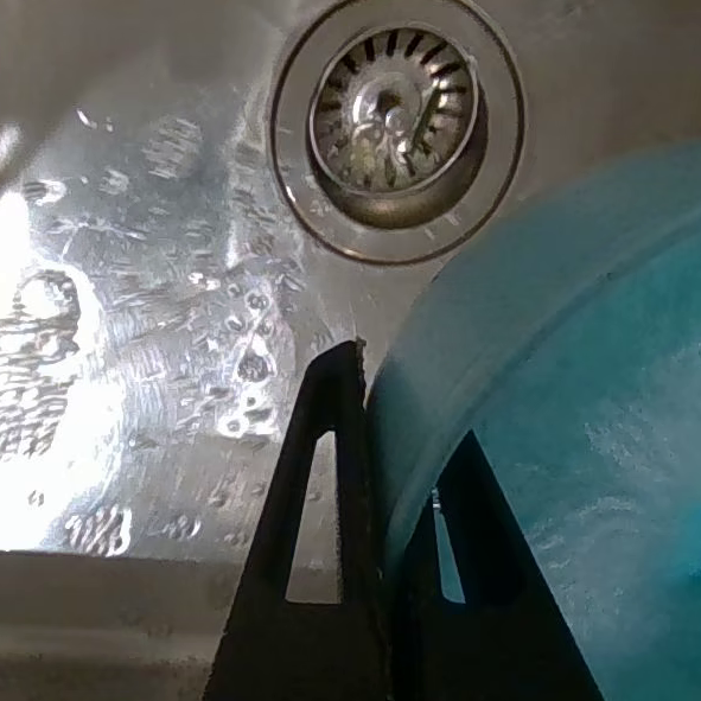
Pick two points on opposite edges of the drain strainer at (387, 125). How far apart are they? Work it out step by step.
Physical size ≈ 10.9 cm
Opposite edges: (274, 125), (520, 125)
Apparent size = 520 − 274 = 246 px
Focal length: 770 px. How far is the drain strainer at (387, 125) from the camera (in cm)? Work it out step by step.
Depth = focal length × physical size / apparent size = 770 × 10.9 / 246 = 34.1 cm
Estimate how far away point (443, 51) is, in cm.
32.0
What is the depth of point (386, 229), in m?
0.345
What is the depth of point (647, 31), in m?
0.332
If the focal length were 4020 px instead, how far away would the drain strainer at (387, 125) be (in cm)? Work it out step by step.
Depth = focal length × physical size / apparent size = 4020 × 10.9 / 246 = 178.1 cm
